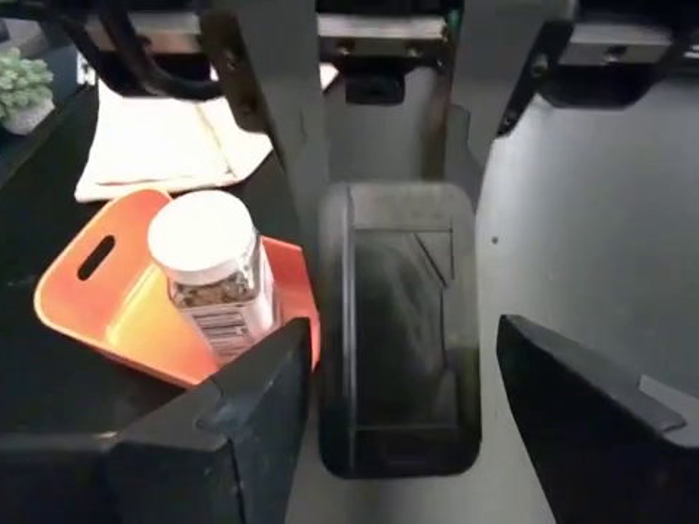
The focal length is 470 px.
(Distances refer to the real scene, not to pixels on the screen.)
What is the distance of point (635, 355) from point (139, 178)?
404 millimetres

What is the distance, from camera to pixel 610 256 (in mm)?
354

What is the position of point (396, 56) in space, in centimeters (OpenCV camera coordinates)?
(1.3, -5.7, 13.1)

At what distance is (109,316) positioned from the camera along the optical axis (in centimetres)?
32.0

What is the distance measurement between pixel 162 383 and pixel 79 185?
22.1 cm

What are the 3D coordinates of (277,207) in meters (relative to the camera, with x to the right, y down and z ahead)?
(-0.060, -0.045, 0.394)

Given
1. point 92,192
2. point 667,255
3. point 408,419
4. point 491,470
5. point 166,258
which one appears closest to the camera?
point 408,419

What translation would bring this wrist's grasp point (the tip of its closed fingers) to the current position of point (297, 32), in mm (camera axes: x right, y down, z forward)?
(-24, -73, 1)

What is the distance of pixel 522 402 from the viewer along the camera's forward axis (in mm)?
92

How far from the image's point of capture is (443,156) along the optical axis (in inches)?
4.77

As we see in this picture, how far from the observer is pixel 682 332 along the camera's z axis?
31.2 centimetres

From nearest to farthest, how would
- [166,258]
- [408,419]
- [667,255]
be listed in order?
[408,419], [166,258], [667,255]

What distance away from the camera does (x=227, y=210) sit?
230 millimetres

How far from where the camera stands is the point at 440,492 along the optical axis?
258 millimetres

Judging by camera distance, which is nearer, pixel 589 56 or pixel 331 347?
pixel 331 347

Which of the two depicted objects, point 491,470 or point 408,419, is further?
point 491,470

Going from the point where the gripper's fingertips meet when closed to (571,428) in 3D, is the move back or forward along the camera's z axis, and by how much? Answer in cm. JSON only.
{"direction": "back", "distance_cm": 3.4}

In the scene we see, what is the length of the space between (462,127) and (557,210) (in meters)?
0.302

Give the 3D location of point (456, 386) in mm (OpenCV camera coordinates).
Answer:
(21, 25, 94)

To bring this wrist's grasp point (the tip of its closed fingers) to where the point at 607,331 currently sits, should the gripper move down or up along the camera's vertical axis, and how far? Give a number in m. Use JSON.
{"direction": "down", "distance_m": 0.028}

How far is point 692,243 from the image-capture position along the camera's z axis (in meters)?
0.358

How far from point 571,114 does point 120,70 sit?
45.2 cm

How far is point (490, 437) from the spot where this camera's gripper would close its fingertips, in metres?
0.199

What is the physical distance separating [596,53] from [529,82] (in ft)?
0.062

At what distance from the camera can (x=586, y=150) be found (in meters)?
0.430

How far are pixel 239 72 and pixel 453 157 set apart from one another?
0.058 meters

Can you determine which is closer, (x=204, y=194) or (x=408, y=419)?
(x=408, y=419)
